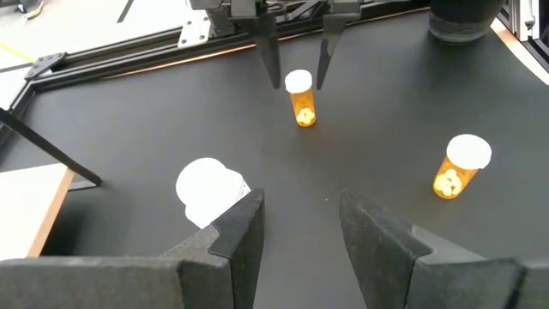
Find x, y, z, in cm, such that the translucent orange cylindrical bottle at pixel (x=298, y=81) is at the fingertip point plus (x, y, z) along the camera axes x right, y down, z forward.

[1.1, -9.4, 16.4]

